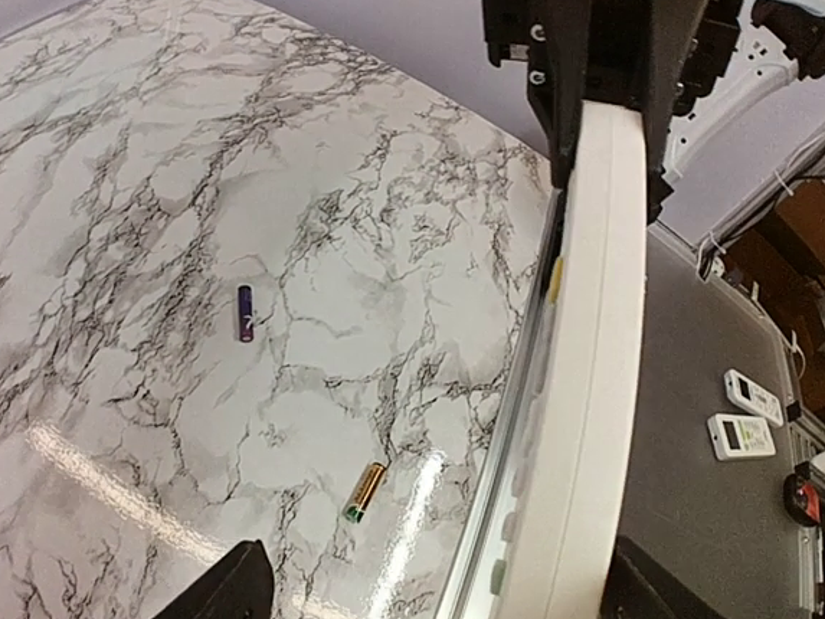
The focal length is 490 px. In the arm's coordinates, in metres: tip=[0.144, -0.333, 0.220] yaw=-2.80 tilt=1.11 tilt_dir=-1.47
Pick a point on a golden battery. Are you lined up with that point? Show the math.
Golden battery: at (372, 475)
Going straight down, the gripper lands at: (284, 601)
Error right in the picture ≈ 0.049 m
Error up in the picture ≈ 0.088 m
Picture right, in the arm's axes = (cos(yaw), sin(yaw)) = (cos(-2.80), sin(-2.80)) = (-0.942, -0.335)
Picture up, in the arm's axes = (-sin(yaw), cos(yaw)) = (0.335, -0.942)
Move = error right × picture right + error up × picture up = 0.049 × (-0.942, -0.335) + 0.088 × (0.335, -0.942) = (-0.017, -0.099) m
Target = tip + move = (0.144, -0.333) + (-0.017, -0.099) = (0.127, -0.432) m
Length of the move = √((-0.017)² + (-0.099)²) = 0.100 m
Lined up (within 0.02 m)? 0.100 ≥ 0.02, so no
